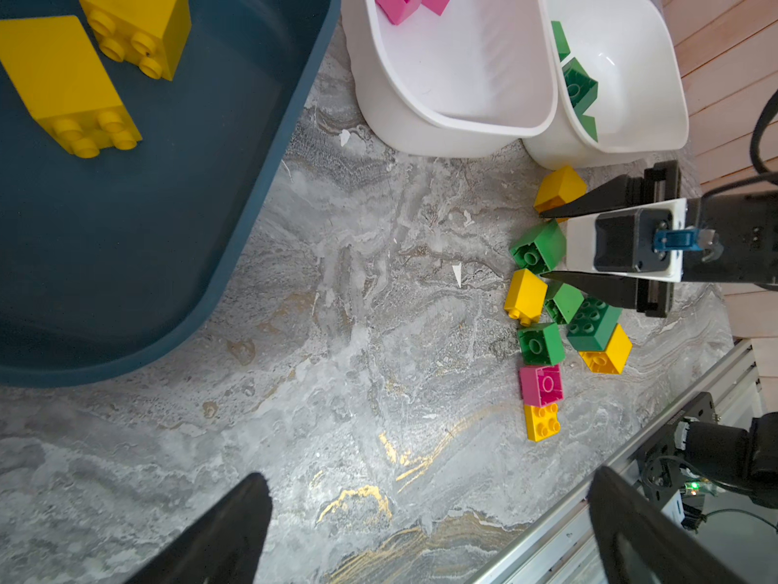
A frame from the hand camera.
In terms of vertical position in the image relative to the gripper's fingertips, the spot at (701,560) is further down.
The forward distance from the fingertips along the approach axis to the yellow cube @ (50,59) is 11 cm.
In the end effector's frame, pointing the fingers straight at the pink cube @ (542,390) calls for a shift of 11 cm to the right and 11 cm down.
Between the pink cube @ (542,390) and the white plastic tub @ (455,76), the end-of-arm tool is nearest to the pink cube.
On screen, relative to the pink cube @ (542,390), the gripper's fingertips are lower.
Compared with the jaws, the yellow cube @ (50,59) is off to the left.
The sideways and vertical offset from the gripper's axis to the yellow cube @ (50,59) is 16 cm to the left and 11 cm up.
